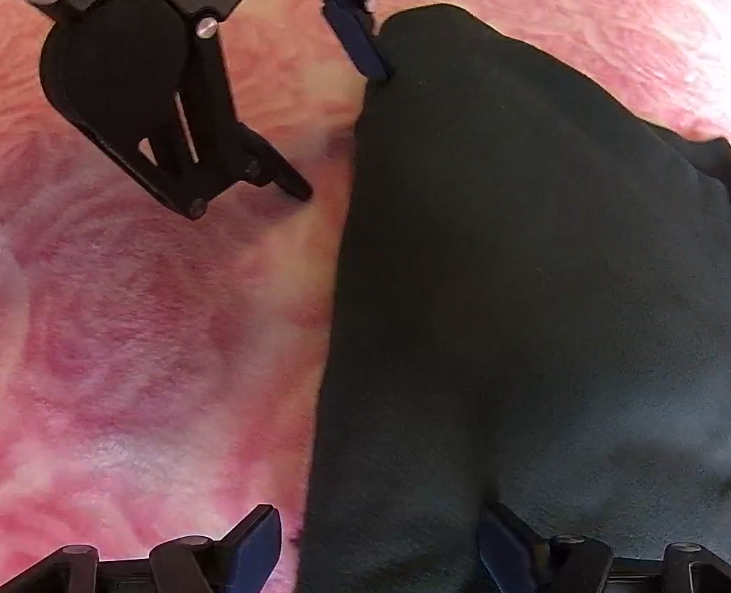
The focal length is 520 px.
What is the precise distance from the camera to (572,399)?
6.49 inches

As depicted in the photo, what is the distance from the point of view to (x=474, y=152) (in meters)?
0.203

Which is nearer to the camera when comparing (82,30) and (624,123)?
(82,30)

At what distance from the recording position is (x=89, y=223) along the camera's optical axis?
0.191m

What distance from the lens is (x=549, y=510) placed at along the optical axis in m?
0.151

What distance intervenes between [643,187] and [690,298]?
55mm

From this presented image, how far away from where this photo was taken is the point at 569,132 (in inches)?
8.53

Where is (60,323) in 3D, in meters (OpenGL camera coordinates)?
(-0.114, -0.006, -0.176)

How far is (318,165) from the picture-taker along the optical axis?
0.212m

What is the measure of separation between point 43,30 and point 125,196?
0.493ft

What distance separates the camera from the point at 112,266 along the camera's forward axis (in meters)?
0.186

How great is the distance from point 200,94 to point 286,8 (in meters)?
0.136

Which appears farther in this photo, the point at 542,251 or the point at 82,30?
the point at 542,251

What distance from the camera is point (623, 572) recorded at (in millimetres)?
76

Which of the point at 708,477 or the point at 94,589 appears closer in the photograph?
the point at 94,589

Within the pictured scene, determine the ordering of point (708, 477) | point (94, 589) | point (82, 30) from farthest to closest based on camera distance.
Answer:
point (708, 477), point (82, 30), point (94, 589)

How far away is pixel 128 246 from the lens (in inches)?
7.45

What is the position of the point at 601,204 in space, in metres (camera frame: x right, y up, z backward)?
(0.095, 0.040, -0.200)

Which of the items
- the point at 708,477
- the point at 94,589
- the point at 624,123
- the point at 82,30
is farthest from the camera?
the point at 624,123

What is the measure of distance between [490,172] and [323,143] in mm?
69

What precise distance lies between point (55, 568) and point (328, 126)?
19.5cm

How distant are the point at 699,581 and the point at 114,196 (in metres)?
0.222

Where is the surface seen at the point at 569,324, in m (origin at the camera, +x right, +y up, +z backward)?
(0.070, -0.008, -0.175)
